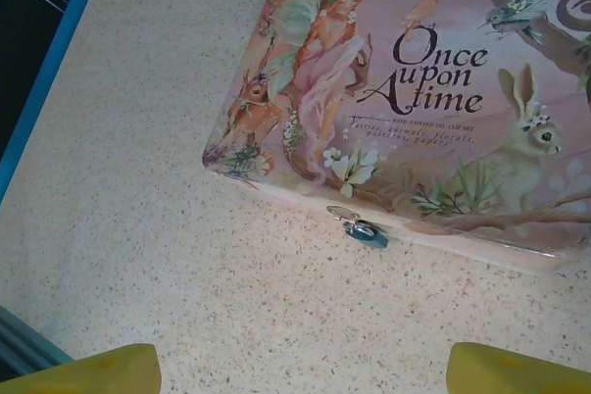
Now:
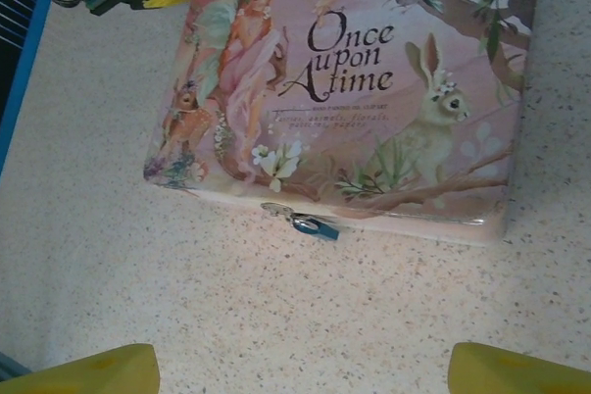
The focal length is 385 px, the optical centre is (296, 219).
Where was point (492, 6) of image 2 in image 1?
out of view
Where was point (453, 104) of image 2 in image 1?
[544, 136]
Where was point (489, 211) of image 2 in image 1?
[573, 246]
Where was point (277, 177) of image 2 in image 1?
[349, 183]
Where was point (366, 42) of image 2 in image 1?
[456, 62]
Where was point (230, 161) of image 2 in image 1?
[299, 159]
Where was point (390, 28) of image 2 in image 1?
[484, 53]
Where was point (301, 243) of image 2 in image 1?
[345, 248]
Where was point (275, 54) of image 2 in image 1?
[357, 60]
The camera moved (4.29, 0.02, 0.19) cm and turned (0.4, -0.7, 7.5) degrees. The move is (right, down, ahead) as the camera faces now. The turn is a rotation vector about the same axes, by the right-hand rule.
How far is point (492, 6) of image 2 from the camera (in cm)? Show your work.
Match in image 1: out of view, so can't triangulate
Depth by eye ≈ 18.5 cm
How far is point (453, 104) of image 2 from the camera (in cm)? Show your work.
Match in image 1: (544, 136)
Lens distortion: small
With the camera's turn undone = (544, 136) rotated by (-0.4, 0.7, -7.5) degrees = (537, 106)
Disparity in x = 537 - 453 = 84 px
Pixels from centre = 537 - 296 = 241 px
Depth = (focal length · move right - pixels from centre · move ahead) / disparity = (385 · 4.29 - 241 · 0.19) / 84 = (1651.65 - 45.79) / 84 = 1605.86 / 84 = 19.1 cm
